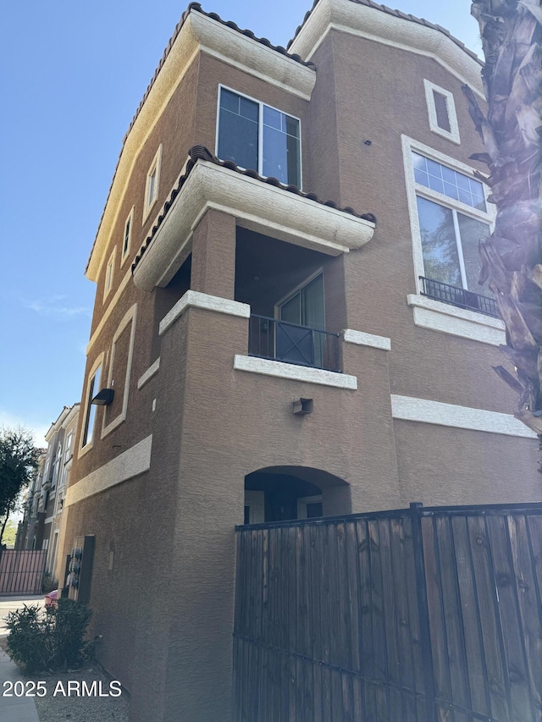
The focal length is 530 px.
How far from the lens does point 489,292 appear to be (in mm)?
10461

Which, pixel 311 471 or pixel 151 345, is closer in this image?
pixel 311 471

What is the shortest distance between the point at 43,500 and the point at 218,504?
2997cm

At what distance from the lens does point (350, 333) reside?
789 cm

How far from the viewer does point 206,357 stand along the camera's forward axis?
672 cm

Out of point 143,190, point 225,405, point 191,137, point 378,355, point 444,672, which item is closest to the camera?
point 444,672

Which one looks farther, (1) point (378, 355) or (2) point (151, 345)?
(2) point (151, 345)

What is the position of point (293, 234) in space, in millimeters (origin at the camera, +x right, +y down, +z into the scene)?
(349, -1960, 8188)

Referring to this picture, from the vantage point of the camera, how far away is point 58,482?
28.7m

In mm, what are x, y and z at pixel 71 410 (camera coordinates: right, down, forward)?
(-10677, 2675, 28219)

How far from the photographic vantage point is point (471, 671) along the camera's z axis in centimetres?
315

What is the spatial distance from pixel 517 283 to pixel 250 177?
4.92 meters

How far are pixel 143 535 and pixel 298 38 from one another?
10.6m

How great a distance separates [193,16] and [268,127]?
7.75 ft

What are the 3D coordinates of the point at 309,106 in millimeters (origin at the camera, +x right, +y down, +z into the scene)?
(813, -5380, 11125)

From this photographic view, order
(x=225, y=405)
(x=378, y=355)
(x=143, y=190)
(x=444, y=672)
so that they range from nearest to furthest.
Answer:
1. (x=444, y=672)
2. (x=225, y=405)
3. (x=378, y=355)
4. (x=143, y=190)

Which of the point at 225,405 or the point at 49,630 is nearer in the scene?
the point at 225,405

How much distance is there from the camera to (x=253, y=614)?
5520mm

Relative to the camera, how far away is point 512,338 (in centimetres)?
376

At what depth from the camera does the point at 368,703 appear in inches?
153

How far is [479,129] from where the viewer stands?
177 inches

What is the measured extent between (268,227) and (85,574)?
27.2 feet

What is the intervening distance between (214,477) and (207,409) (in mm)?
839
